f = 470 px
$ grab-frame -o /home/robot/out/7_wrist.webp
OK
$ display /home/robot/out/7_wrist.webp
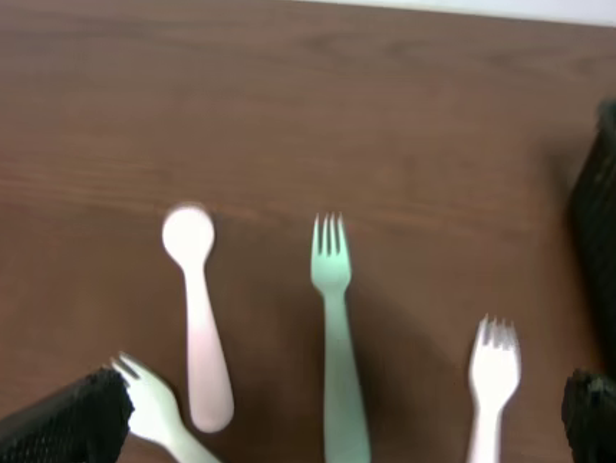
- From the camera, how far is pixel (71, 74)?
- 44.7 centimeters, roughly.
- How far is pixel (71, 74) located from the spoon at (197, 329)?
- About 30.6 centimeters.
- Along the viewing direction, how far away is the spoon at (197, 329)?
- Estimated at 27.9 centimeters.
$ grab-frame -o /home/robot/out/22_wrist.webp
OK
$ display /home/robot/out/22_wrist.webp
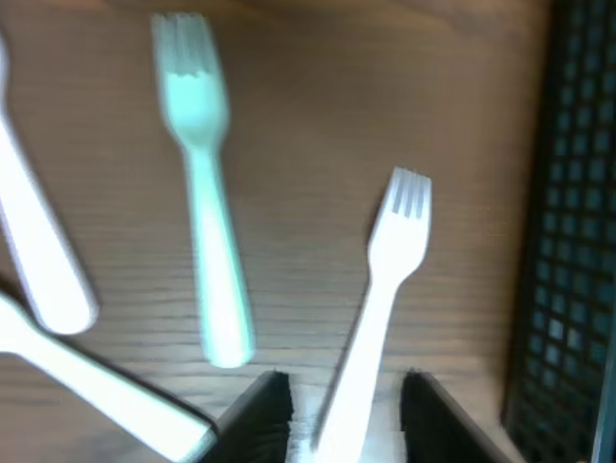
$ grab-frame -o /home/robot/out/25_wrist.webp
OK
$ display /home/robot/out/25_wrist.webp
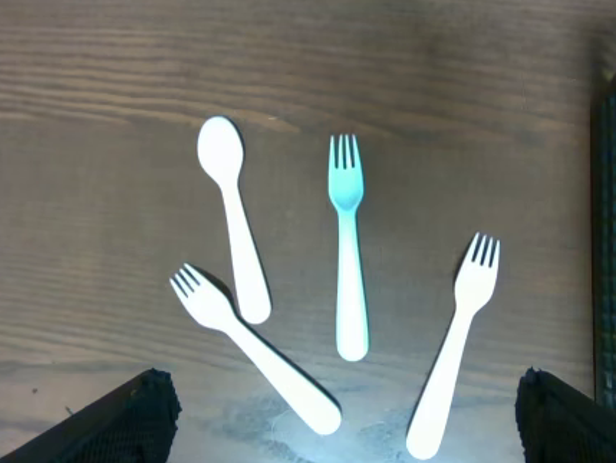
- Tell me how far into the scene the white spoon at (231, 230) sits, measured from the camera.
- That's 35.3 centimeters.
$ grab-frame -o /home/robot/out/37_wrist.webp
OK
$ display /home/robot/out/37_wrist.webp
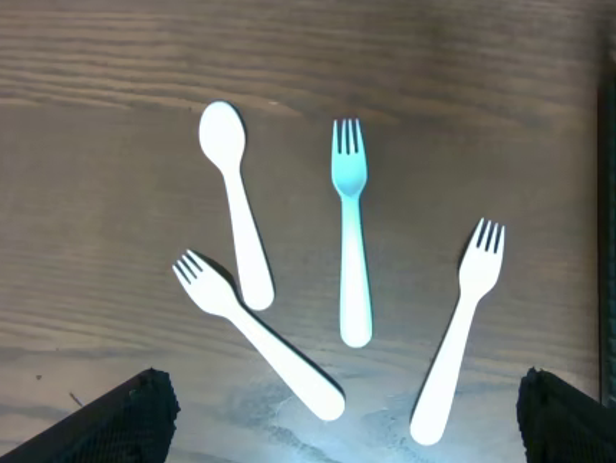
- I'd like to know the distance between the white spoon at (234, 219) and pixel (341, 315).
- Roughly 10.5 centimeters.
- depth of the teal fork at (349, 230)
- 33.5 centimeters from the camera.
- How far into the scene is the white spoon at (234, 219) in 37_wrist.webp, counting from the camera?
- Approximately 34.9 centimeters.
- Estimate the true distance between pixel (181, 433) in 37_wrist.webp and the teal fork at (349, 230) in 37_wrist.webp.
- About 18.7 centimeters, straight-line.
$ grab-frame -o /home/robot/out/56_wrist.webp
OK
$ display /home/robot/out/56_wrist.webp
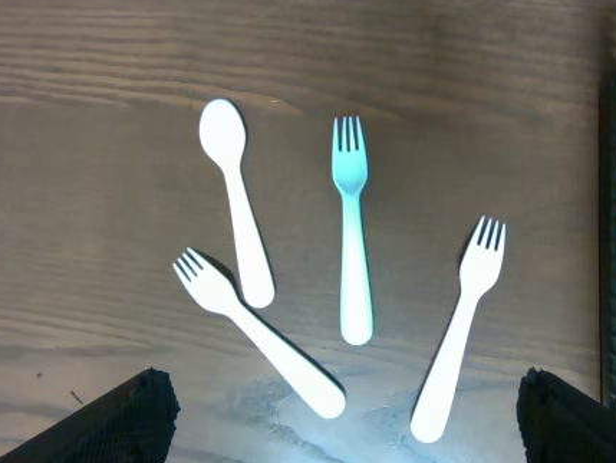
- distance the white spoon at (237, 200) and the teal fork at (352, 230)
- 8.8 centimeters
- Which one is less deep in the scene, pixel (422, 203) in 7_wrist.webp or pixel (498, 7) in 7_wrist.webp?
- Should be pixel (422, 203) in 7_wrist.webp.
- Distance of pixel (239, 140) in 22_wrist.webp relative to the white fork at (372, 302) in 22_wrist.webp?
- Best guess: 10.3 centimeters.
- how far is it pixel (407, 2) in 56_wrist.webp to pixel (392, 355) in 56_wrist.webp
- Straight line: 26.4 centimeters.
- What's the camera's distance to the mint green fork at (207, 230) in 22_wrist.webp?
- Maybe 22.3 centimeters.
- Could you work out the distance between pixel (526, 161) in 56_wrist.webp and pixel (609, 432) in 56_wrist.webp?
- Around 29.4 centimeters.
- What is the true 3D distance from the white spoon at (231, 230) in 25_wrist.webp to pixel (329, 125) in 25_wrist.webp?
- My estimate is 10.8 centimeters.
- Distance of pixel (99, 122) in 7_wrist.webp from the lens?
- Around 40.2 centimeters.
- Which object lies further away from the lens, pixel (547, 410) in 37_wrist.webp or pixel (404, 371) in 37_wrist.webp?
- Pixel (404, 371) in 37_wrist.webp is farther.
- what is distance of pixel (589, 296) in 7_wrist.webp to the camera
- 29.7 centimeters.
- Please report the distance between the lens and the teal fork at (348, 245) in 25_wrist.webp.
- About 33.8 centimeters from the camera.
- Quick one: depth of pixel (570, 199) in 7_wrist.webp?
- Maybe 33.3 centimeters.
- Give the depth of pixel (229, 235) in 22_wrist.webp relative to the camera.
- The depth is 22.5 centimeters.
